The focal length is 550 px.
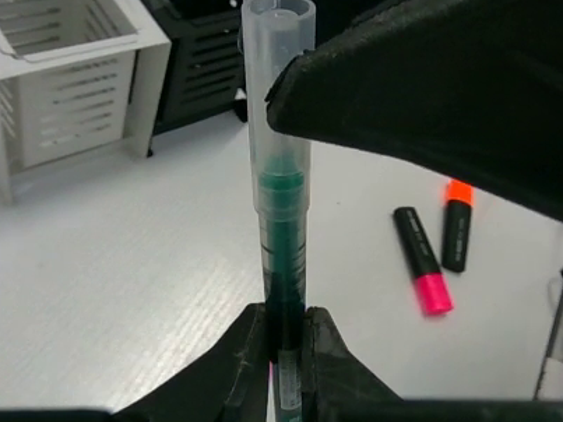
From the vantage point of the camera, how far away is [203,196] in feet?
1.501

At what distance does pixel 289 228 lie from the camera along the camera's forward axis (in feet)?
0.381

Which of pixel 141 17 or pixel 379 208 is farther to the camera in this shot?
pixel 379 208

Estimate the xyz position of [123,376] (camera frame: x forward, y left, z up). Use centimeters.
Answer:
(35.9, 10.5, -11.0)

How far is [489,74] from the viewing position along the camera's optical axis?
9.3cm

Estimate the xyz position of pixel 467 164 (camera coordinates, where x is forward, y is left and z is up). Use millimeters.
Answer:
(106, -36, 9)

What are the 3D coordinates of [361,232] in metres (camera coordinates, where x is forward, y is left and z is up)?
(0.491, -0.072, -0.020)

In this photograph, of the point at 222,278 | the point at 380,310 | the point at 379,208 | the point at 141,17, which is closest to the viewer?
the point at 141,17

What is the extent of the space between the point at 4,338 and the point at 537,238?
19.64 inches

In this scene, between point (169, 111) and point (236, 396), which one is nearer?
point (236, 396)

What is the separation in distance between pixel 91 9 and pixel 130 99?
6.3 centimetres

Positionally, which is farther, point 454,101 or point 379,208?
point 379,208

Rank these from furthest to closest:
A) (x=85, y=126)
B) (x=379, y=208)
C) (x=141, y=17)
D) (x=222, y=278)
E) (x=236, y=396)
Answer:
1. (x=379, y=208)
2. (x=222, y=278)
3. (x=85, y=126)
4. (x=141, y=17)
5. (x=236, y=396)

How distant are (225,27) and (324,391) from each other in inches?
13.53

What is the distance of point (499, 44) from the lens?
0.089 meters

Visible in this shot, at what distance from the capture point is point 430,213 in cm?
53.2

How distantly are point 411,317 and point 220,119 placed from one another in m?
0.246

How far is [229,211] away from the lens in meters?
0.457

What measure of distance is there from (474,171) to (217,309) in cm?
32.2

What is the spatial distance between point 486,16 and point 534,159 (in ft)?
0.116

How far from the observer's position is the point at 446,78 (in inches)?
3.63

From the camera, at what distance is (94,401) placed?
34.5cm

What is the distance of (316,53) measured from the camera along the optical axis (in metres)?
0.085
